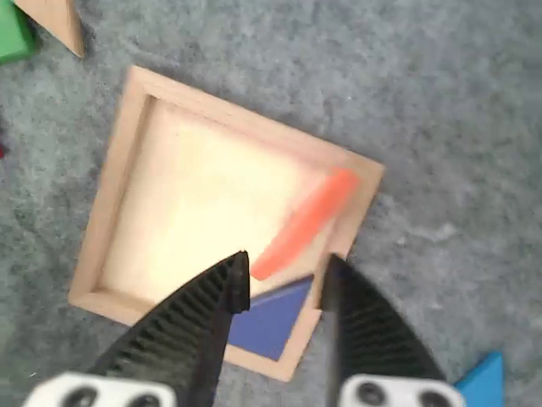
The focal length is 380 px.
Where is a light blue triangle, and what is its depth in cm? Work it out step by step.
Location: (483, 382)
Endpoints: (461, 379), (503, 379)
Size in the image = 503 - 461 = 42 px
Physical size: about 2.1 cm
Distance from the camera = focal length * physical size / size in the image = 380 * 2.1 / 42 = 19.0 cm
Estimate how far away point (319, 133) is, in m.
0.177
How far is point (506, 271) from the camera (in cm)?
19.1
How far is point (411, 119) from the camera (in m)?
0.175
